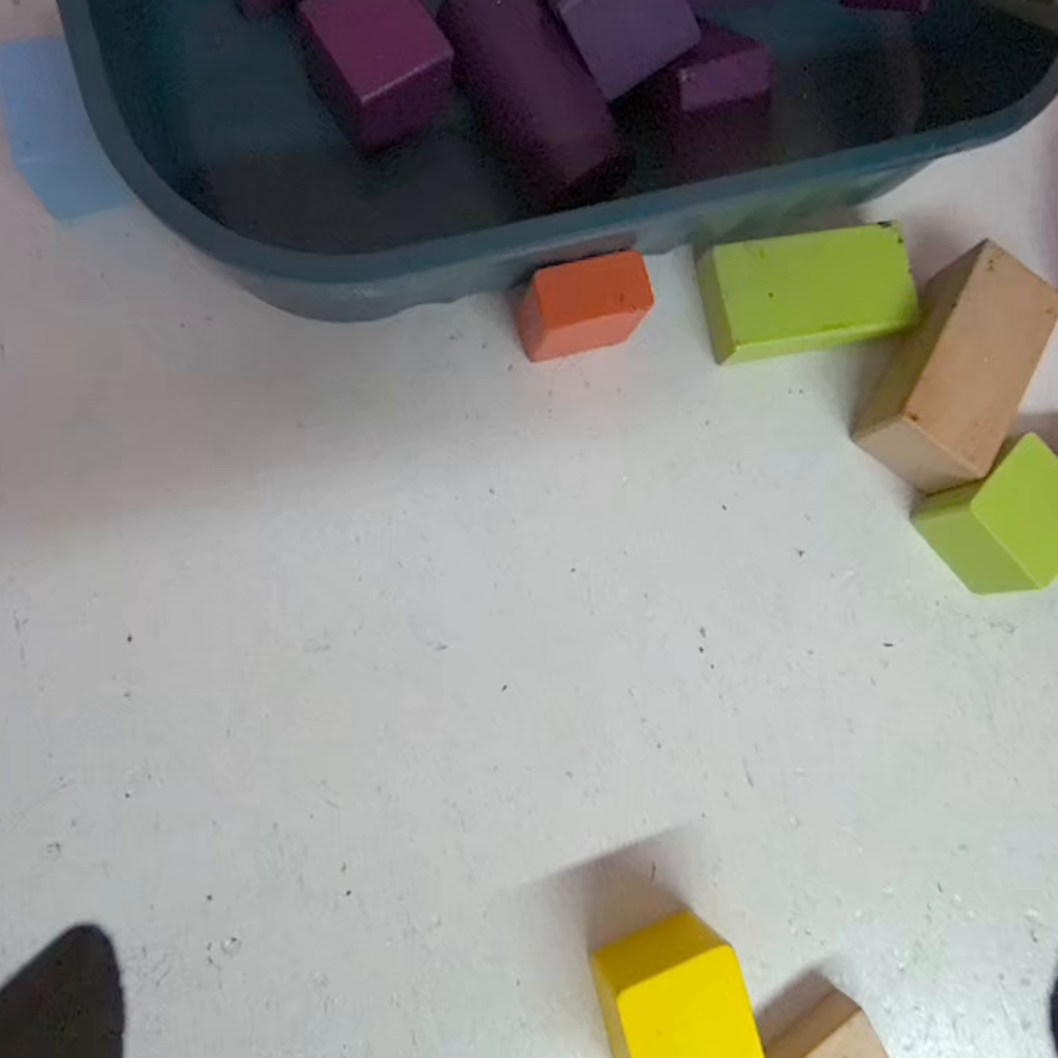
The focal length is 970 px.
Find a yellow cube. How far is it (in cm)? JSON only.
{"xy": [672, 1001], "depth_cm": 21.3}
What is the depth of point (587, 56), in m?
0.251
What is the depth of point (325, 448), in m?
0.248
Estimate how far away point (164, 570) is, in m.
0.235
